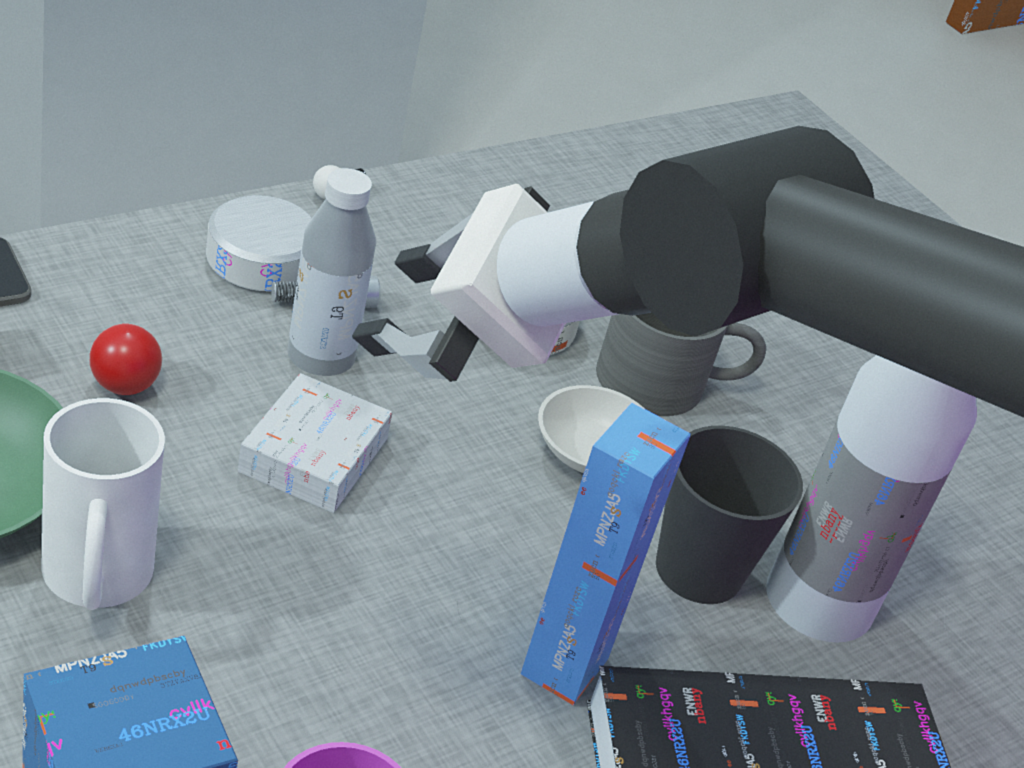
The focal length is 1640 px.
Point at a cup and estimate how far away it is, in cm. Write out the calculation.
Location: (713, 536)
Endpoints: (698, 602), (755, 433)
Apparent size = sqrt((755 - 698)**2 + (602 - 433)**2) = 178 px
True size ~ 11.8 cm
Depth = focal length * true size / apparent size = 1640 * 11.8 / 178 = 108.7 cm
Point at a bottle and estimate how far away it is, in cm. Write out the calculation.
Location: (868, 499)
Endpoints: (810, 480), (920, 529)
Apparent size = sqrt((920 - 810)**2 + (529 - 480)**2) = 120 px
True size ~ 7.5 cm
Depth = focal length * true size / apparent size = 1640 * 7.5 / 120 = 102.5 cm
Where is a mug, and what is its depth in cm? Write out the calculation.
Location: (100, 503)
Endpoints: (100, 607), (105, 399)
Apparent size = sqrt((105 - 100)**2 + (607 - 399)**2) = 208 px
True size ~ 12.2 cm
Depth = focal length * true size / apparent size = 1640 * 12.2 / 208 = 96.2 cm
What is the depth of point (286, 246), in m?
1.237
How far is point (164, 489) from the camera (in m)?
1.071
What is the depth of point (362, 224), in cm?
111.8
